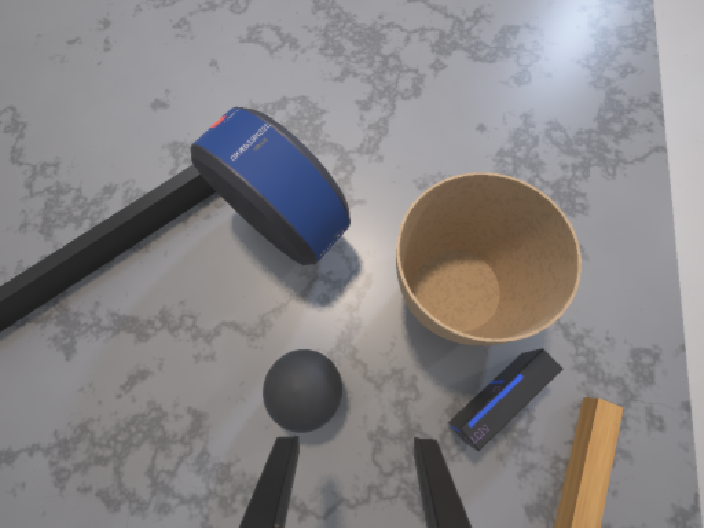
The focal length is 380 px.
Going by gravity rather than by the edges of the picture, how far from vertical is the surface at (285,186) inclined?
about 56°

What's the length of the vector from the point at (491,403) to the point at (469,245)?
about 0.089 metres

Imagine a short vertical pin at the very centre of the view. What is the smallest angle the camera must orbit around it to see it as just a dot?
about 19°

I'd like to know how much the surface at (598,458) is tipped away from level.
about 0°

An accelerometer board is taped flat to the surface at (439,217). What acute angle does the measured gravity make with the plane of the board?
about 10°

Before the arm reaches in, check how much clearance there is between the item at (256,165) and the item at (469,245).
about 0.028 metres

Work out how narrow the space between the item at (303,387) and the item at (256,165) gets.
about 0.044 metres

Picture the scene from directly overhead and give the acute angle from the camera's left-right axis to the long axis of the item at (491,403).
about 40°

